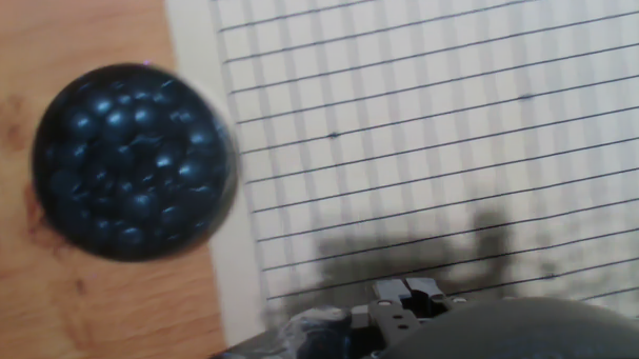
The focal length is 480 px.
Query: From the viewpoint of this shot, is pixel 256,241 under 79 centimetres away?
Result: yes
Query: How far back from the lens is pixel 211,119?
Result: 31.6 centimetres
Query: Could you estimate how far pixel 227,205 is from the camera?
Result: 36.3 centimetres
